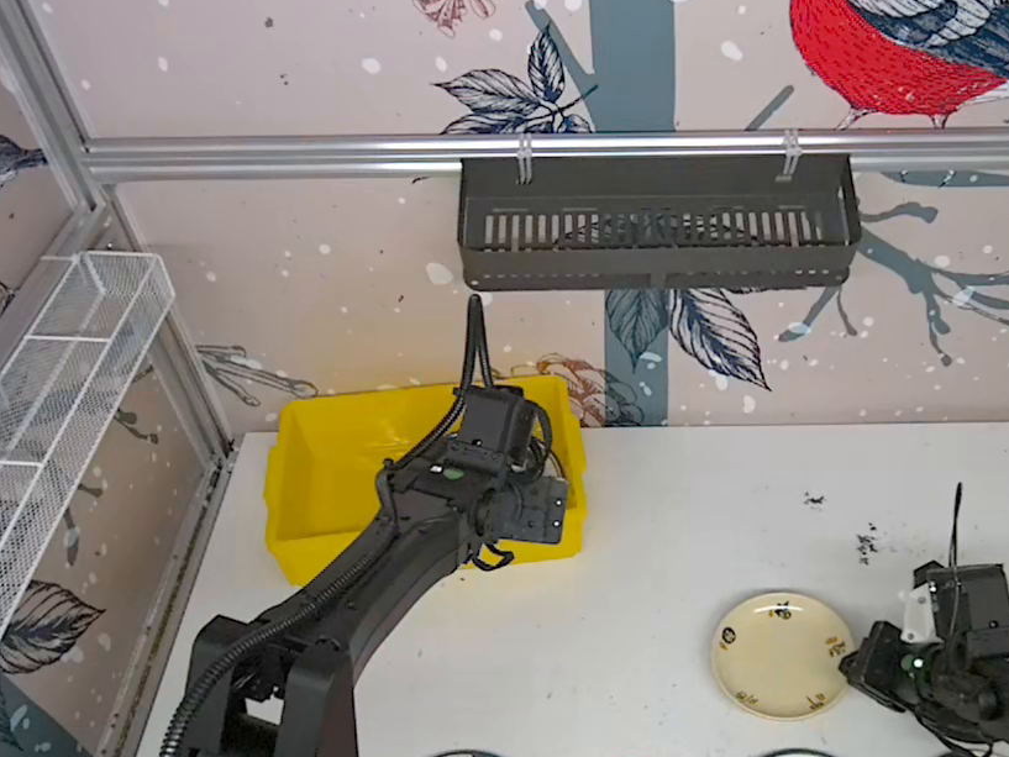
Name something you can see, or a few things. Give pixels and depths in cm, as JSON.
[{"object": "aluminium frame crossbar", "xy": [119, 159], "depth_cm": 95.9}, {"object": "black hanging basket", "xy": [520, 231], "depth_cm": 96.8}, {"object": "white wire mesh basket", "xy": [33, 410], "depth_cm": 83.8}]
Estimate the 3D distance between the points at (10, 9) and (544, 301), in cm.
59.9
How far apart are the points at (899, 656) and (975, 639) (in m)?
0.106
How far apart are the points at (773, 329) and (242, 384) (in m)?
0.725
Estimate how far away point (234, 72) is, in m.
0.923
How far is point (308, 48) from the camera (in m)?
0.922
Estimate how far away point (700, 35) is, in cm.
91.1
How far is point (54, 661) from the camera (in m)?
0.938
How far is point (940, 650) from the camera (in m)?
0.810
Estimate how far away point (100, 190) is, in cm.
98.1
